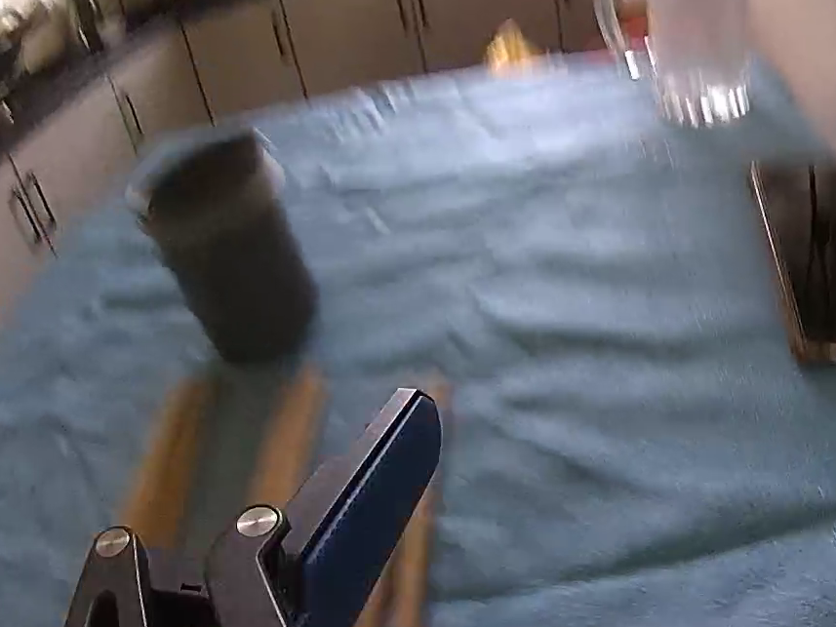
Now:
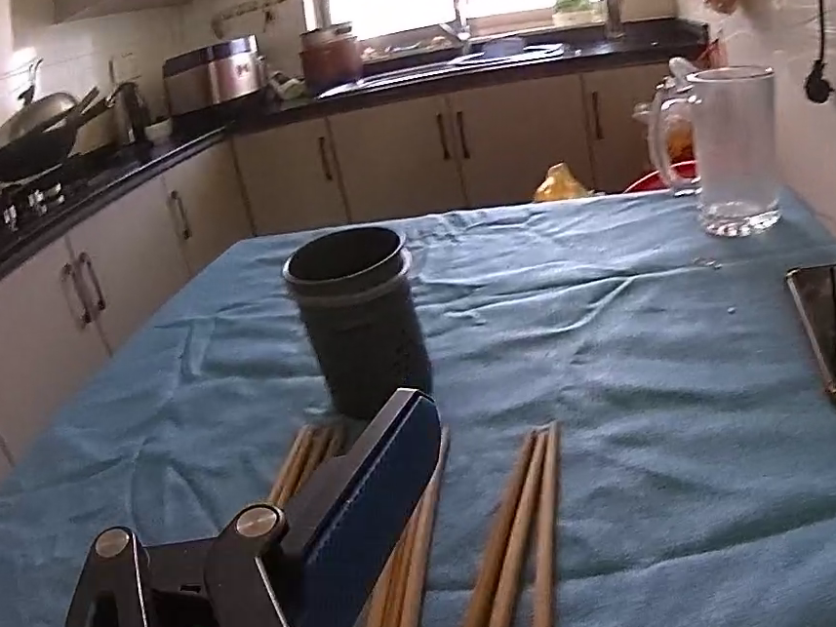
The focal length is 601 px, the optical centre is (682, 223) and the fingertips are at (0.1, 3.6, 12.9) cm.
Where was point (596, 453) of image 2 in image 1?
[490, 420]
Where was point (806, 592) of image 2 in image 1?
out of view
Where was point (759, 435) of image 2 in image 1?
[697, 403]
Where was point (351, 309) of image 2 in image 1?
[218, 236]
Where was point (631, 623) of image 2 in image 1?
out of view
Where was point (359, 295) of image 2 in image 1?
[225, 220]
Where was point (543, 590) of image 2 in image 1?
[412, 617]
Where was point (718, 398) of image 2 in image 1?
[650, 346]
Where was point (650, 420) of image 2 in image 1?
[561, 375]
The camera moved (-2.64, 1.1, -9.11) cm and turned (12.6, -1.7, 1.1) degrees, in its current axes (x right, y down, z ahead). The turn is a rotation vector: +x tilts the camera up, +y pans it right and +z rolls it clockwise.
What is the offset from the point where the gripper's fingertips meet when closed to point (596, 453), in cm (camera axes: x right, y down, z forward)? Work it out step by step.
Match in image 1: (490, 420)
Lens distortion: significant, but it mostly cancels in the depth
Without the rotation = (490, 420) rotated by (-12.6, 1.7, -1.1) degrees = (496, 582)
Parallax in y = 582 − 453 = 129 px
Pixels from centre = 582 − 223 = 359 px
Depth = (focal length × move down − pixels from centre × move ahead) / parallax = (601 × 1.1 − 359 × (-9.11)) / 129 = (661.1 − (-3270.49)) / 129 = 3931.59 / 129 = 30.5 cm
Right of the camera ≈ -4.6 cm
Down from the camera ≈ 12.4 cm
Offset = (right, down, depth) − fingertips = (-4.6, 12.4, 30.5) − (0.1, 3.6, 12.9) = (-4.7, 8.8, 17.6) cm
Between the fingers? no
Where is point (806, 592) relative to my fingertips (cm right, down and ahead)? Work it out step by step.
Match in image 1: out of view, so can't triangulate
Estimated depth ≈ 21.0 cm
Right of the camera ≈ 5.1 cm
Down from the camera ≈ 15.2 cm
Offset = (right, down, depth) − fingertips = (5.1, 15.2, 21.0) − (0.1, 3.6, 12.9) = (5.0, 11.6, 8.1) cm
Between the fingers? no
